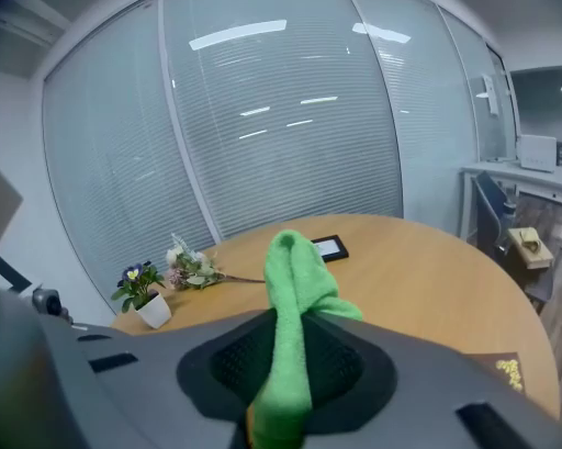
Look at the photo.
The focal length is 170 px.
From the lens, the green cloth at (293, 258) is about 11 cm away.
The spot at pixel (238, 81) appears at a camera distance of 61 cm.
The depth offset of the spot at pixel (218, 125) relative to the spot at pixel (430, 315) is 50 cm.
Measured in 3D, the distance from the spot at pixel (302, 200) to the green cloth at (293, 258) is 71 cm.
The camera is separated from the spot at pixel (302, 200) by 80 cm.
The spot at pixel (313, 343) is at a depth of 8 cm.
